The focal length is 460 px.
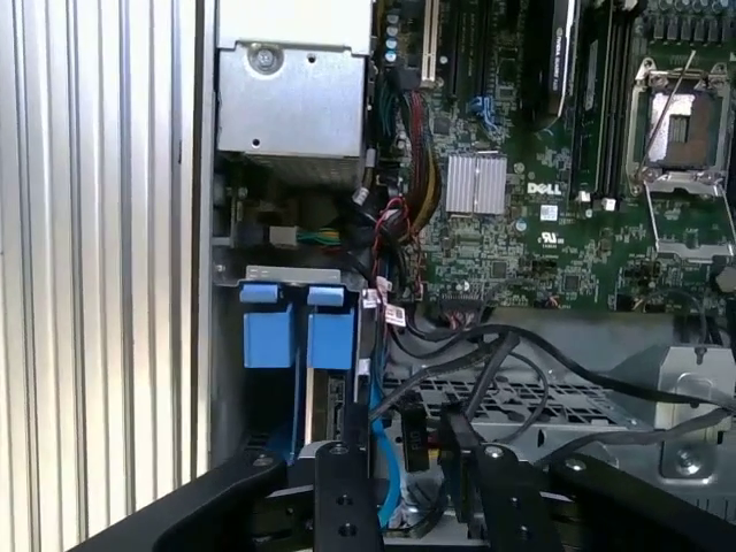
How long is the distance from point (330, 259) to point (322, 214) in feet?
0.209

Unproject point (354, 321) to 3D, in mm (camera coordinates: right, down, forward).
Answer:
(-6, 19, 221)

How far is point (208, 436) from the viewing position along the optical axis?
0.211 metres

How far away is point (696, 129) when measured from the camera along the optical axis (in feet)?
1.139

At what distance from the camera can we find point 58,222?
34.5cm

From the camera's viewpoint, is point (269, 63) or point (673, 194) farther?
point (673, 194)

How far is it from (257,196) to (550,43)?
0.201 m

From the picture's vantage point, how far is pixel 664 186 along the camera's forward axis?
0.343 metres

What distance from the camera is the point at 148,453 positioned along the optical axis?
364 millimetres

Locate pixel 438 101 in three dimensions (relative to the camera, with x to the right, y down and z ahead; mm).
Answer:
(53, -135, 339)

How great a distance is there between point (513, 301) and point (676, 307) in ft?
0.435

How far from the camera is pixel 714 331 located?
1.190 feet

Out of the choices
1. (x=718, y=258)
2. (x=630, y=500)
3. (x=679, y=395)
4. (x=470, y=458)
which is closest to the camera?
(x=630, y=500)

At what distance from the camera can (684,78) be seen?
34.3 cm

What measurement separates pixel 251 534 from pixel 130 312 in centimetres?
29.5

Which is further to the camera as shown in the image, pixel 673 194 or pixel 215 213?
pixel 673 194

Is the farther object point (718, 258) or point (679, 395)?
point (718, 258)

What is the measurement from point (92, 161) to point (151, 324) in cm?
13.2

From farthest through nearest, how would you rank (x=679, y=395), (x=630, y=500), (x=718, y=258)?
(x=718, y=258), (x=679, y=395), (x=630, y=500)

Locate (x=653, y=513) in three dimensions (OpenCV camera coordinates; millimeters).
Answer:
(59, 47, 92)

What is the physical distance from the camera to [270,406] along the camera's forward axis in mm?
322

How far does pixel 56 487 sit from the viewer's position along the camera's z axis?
36.1 cm

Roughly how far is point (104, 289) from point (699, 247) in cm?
44.8
